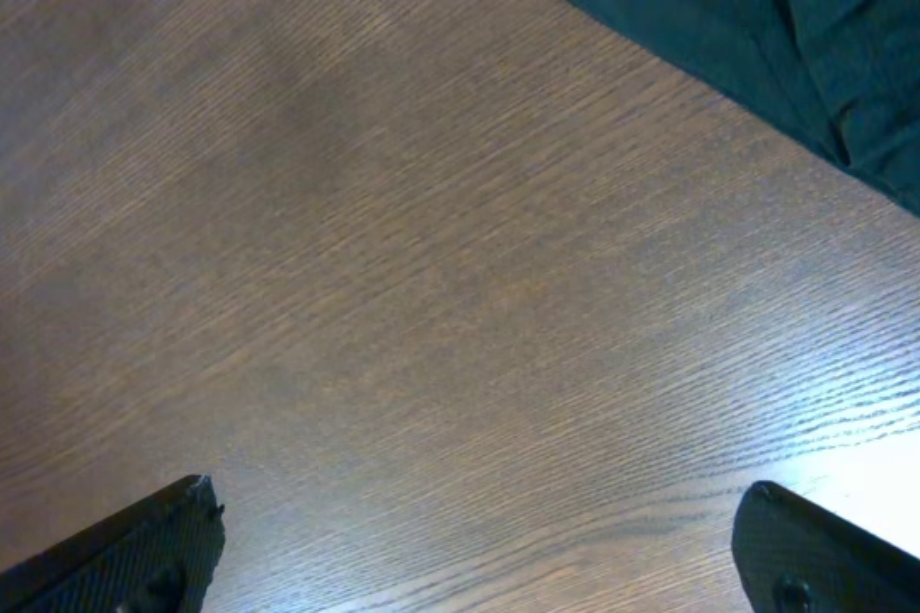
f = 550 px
1. Does the hand have to go higher or lower in its camera image to point at the dark garment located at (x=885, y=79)? Answer in a sentence.
Shift up, then it points at the dark garment.
2. 400 mm forward along the gripper axis — would that still leave it short of the dark garment? Reply YES or NO.
NO
3. Where is the dark garment left-right relative to the gripper fingers, and how far in millimetres? Roughly is fine. Tell me briefly.
Looks like 165 mm to the right.
